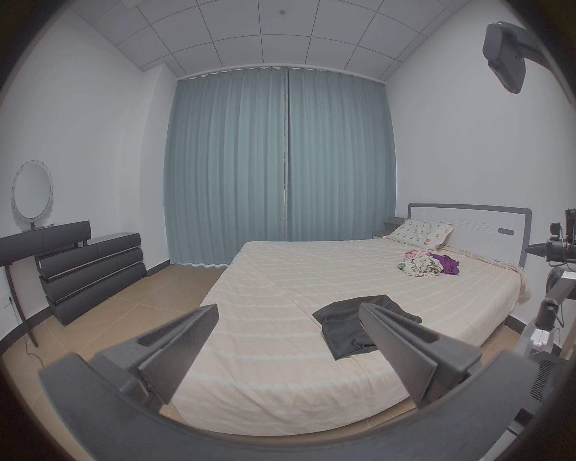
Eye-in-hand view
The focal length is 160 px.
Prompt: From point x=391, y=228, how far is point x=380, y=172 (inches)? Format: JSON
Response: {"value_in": 32.5}

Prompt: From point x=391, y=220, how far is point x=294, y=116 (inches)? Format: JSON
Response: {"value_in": 78.0}

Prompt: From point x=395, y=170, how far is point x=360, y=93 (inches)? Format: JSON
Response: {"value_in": 50.8}

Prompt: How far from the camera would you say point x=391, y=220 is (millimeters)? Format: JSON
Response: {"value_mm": 1997}

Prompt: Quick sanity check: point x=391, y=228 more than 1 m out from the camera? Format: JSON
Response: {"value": true}

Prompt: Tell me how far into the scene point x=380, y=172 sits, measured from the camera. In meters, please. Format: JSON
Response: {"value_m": 1.941}

